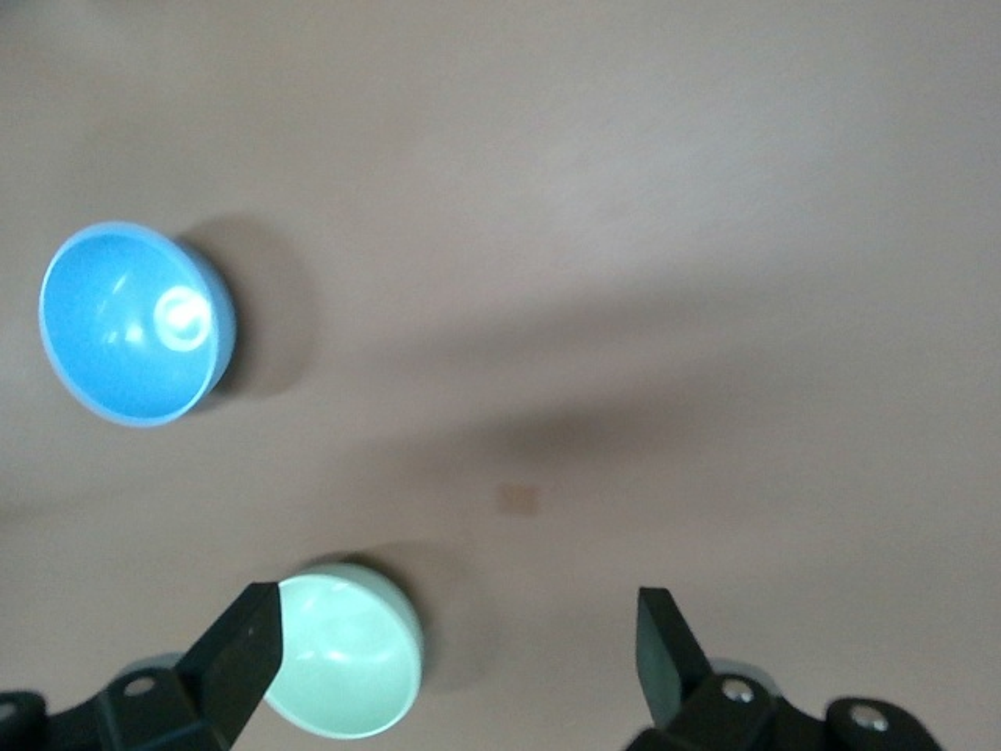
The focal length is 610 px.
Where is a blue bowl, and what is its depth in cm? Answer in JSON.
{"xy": [136, 319], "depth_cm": 44.0}
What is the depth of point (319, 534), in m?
0.474
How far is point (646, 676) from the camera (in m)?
0.138
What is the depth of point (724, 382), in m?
0.395
